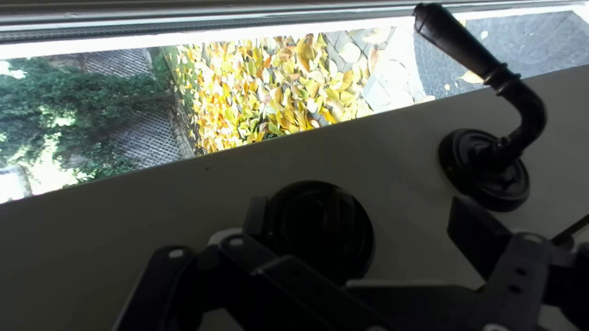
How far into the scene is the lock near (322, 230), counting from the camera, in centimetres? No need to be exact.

That's 17 centimetres.

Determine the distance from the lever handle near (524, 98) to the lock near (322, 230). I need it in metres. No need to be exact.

About 0.15 metres.

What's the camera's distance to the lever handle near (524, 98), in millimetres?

Roughly 201 millimetres from the viewpoint.

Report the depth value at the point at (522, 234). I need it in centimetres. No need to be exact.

It's 12 centimetres away.

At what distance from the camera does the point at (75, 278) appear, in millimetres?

Roughly 147 millimetres.

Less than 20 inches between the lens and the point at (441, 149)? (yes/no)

yes

